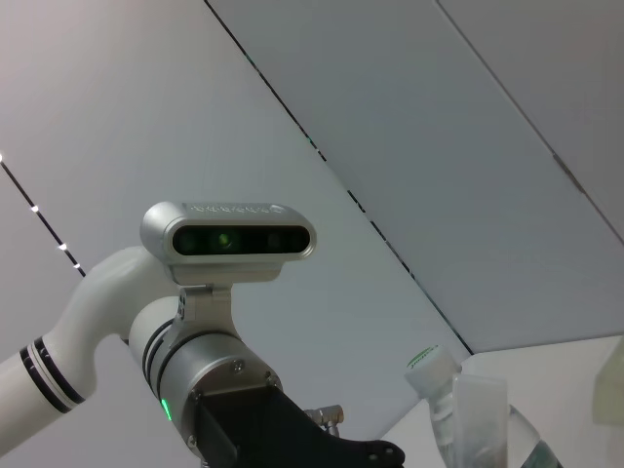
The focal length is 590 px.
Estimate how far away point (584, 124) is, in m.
0.540
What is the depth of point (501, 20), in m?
0.546
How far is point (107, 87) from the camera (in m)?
0.896
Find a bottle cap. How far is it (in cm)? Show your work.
Position in the image: (434, 368)
Opposite edges: (411, 385), (450, 355)
Apparent size = sqrt((450 - 411)^2 + (385 - 355)^2) = 49 px
True size ≈ 3.0 cm
Depth = focal length * true size / apparent size = 590 * 3.0 / 49 = 36.1 cm
